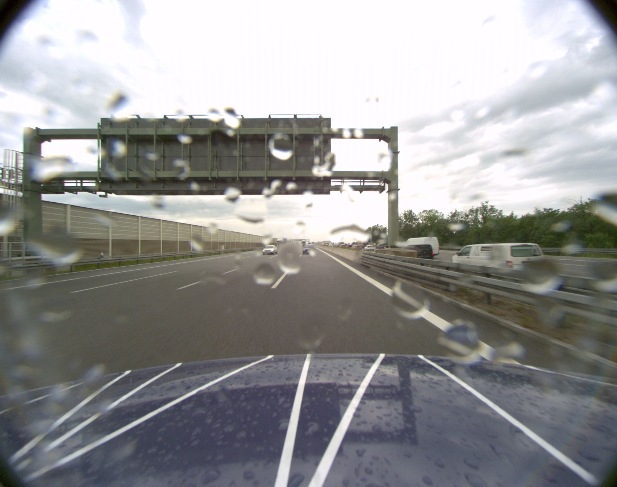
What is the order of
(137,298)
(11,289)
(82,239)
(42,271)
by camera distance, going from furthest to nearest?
(82,239)
(42,271)
(11,289)
(137,298)

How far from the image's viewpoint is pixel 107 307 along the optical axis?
20.4 feet

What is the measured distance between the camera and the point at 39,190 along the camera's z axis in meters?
15.7

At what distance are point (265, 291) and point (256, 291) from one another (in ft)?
1.14

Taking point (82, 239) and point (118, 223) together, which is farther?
point (118, 223)

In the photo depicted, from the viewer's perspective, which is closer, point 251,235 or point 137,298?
point 137,298

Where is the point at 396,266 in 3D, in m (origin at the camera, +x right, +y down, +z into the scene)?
(3.44, 0.82, 8.56)

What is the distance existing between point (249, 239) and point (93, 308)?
241ft

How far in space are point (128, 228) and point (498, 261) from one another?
114ft

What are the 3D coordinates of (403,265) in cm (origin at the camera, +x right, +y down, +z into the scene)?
(380, 79, 875)

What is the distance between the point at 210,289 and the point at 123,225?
2502 cm

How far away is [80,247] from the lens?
2039 cm

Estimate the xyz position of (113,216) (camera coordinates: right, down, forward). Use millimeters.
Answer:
(-21753, -3276, 24024)

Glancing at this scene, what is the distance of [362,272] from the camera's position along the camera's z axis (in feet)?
38.2

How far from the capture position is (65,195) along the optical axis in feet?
56.2

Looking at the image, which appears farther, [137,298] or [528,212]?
[528,212]

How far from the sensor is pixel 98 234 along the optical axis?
73.4 feet

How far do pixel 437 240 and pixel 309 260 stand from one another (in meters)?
16.4

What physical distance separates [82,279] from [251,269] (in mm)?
9219

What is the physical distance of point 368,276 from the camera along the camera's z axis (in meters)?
10.2

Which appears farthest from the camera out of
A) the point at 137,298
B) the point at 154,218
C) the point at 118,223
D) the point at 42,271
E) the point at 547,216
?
the point at 547,216

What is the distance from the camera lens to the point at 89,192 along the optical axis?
1640 centimetres

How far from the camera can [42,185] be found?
15800 millimetres
